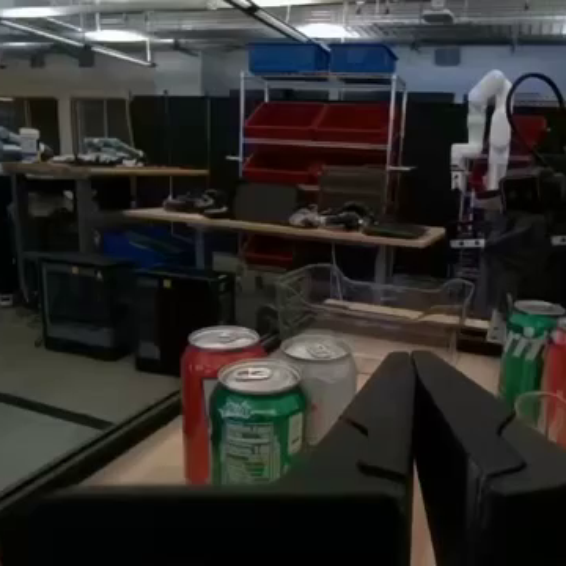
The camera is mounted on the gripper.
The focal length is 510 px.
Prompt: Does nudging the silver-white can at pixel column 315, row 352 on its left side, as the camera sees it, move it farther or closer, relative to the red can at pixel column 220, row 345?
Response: farther

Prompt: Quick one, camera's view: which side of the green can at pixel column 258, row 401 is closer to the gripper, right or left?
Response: right

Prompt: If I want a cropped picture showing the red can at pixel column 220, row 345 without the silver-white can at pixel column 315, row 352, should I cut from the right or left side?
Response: right

